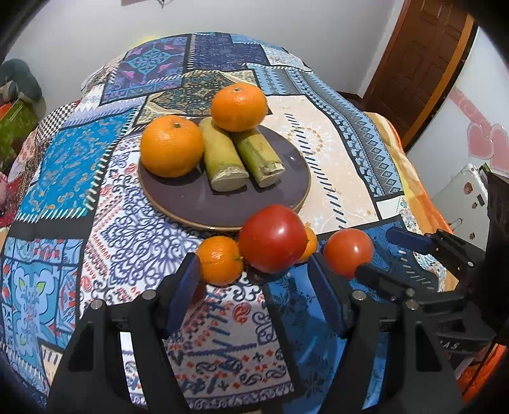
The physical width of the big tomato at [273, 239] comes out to 5 centimetres.
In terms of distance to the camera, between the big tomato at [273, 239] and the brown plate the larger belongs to the brown plate.
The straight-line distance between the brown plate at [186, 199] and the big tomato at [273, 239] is 10 centimetres.
